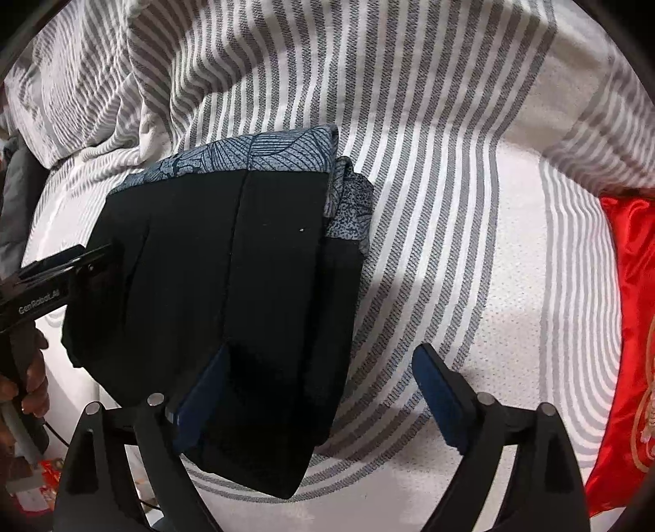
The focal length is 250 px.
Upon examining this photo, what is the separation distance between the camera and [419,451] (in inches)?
5.16

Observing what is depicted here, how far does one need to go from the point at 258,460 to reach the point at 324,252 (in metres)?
0.11

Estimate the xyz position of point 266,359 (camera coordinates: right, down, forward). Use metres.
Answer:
(-0.025, 0.035, 0.104)

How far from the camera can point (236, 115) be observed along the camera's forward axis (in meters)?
0.20

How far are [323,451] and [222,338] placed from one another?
0.353 feet

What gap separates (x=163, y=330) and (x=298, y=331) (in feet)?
0.25

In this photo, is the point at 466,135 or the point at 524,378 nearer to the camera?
the point at 524,378

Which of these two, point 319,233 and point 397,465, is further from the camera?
point 397,465

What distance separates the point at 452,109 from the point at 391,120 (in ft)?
0.17

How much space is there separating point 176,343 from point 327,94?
205mm

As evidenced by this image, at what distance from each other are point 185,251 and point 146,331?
0.173 ft

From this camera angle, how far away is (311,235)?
109 millimetres

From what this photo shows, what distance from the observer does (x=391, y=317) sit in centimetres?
15.7

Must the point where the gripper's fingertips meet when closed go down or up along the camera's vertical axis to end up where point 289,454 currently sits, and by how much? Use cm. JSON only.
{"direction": "down", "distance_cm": 5.0}

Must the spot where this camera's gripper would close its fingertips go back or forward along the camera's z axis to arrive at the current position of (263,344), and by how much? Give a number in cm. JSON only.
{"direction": "back", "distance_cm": 2.4}

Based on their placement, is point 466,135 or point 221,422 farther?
point 466,135

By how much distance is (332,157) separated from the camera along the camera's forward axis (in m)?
0.12

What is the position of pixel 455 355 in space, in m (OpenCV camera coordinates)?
(0.085, 0.050, 0.142)

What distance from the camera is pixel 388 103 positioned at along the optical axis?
0.16 metres

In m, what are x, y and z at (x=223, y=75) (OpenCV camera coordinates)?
(-0.094, -0.190, 0.165)

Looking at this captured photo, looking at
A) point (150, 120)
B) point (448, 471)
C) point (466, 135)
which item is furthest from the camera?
point (150, 120)

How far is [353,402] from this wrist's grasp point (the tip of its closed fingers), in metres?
0.05

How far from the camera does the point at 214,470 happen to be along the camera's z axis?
4.03 inches

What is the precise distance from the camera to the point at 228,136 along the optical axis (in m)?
0.22

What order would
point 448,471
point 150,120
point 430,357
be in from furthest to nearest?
point 150,120 > point 448,471 > point 430,357

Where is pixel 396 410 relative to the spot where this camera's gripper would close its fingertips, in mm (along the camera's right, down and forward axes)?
(45, 49, 13)

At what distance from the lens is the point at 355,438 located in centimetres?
14.2
